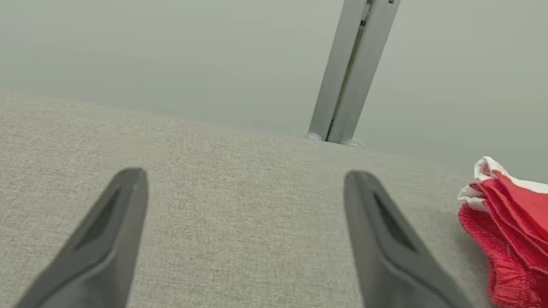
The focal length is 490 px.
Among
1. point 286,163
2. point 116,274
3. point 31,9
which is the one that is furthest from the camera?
point 31,9

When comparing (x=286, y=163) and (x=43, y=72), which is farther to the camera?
(x=43, y=72)

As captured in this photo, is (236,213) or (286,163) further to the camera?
(286,163)

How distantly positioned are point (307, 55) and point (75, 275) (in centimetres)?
70.9

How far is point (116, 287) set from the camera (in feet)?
0.262

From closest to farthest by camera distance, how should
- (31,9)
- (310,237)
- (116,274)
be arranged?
1. (116,274)
2. (310,237)
3. (31,9)

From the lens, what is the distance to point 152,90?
77.3cm

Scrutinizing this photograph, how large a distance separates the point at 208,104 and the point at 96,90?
0.182 m

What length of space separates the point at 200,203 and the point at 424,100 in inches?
21.97

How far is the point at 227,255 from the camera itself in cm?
30.1

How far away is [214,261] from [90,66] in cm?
55.7

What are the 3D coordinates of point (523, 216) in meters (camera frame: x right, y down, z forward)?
(0.158, 0.040, 0.324)

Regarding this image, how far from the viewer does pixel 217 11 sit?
28.26 inches

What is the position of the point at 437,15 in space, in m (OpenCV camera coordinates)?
(0.238, -0.204, 0.740)

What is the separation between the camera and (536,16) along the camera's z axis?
2.449 feet

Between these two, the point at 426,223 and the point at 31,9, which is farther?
the point at 31,9

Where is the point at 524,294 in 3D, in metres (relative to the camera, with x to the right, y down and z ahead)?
(0.146, 0.082, 0.297)

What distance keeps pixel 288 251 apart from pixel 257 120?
0.503 m

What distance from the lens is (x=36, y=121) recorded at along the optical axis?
406 millimetres

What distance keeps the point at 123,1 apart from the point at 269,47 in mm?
227

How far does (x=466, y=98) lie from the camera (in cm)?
80.6

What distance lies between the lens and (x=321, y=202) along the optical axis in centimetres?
37.8

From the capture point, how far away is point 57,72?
0.750 metres
